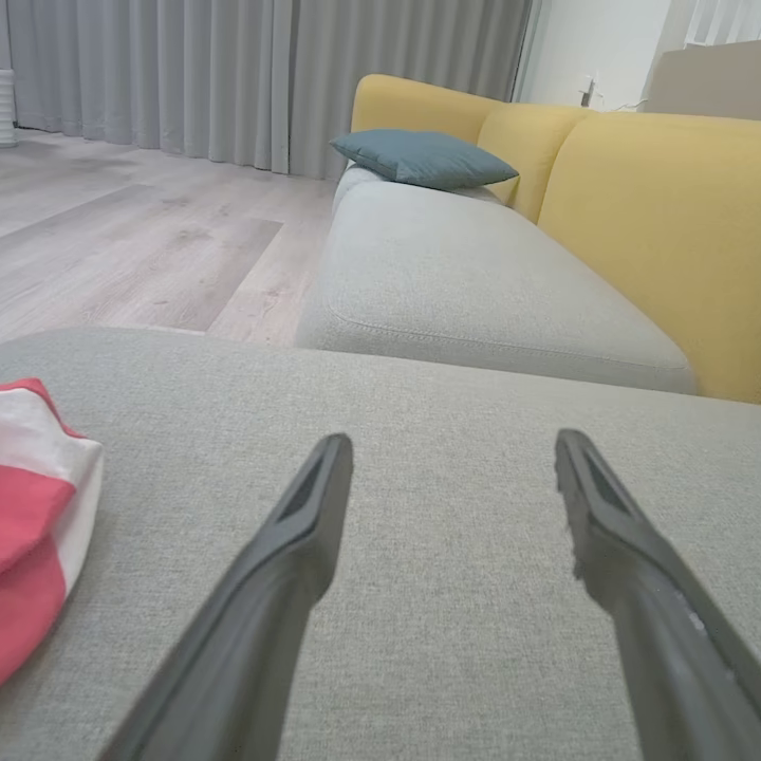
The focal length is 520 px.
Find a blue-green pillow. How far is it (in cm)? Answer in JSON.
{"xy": [429, 160], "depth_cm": 161.2}
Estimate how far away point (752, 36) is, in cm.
155.8
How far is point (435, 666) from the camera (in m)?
0.21
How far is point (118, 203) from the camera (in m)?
2.04
